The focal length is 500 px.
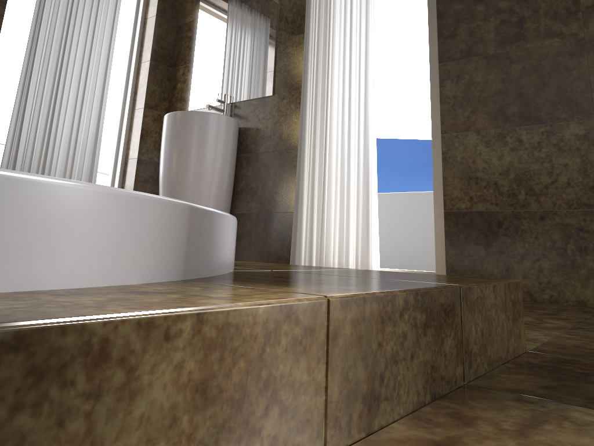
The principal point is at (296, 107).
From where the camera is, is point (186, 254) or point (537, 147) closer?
point (186, 254)

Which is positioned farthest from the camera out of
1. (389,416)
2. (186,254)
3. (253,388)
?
(186,254)

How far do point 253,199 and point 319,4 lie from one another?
1.22m

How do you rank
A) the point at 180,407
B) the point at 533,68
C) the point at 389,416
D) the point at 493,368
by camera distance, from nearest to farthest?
the point at 180,407 → the point at 389,416 → the point at 493,368 → the point at 533,68

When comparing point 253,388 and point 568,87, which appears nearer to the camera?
point 253,388

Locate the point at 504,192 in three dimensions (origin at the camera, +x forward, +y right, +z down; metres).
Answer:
(2.15, 0.89, 0.36)

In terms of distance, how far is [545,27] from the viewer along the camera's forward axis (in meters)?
2.21

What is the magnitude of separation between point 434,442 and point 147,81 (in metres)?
3.39

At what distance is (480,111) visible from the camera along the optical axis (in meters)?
2.29

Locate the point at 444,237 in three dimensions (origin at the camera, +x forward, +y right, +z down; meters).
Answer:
(2.36, 0.69, 0.61)

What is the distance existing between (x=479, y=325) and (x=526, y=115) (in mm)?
1634

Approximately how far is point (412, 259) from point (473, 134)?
3.02 m

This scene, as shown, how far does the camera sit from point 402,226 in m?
5.11

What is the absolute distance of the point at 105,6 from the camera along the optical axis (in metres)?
3.34

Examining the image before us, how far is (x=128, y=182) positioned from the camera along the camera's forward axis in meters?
3.43

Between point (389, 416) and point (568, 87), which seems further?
point (568, 87)

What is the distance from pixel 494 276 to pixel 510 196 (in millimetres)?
340

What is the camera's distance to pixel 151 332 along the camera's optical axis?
0.96 feet

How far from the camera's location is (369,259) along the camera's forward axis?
2.39m

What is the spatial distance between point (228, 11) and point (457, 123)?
187 centimetres

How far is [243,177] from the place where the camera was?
10.1 feet

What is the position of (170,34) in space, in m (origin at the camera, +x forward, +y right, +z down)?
(3.82, -0.96, -0.56)

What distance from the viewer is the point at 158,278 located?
512 millimetres
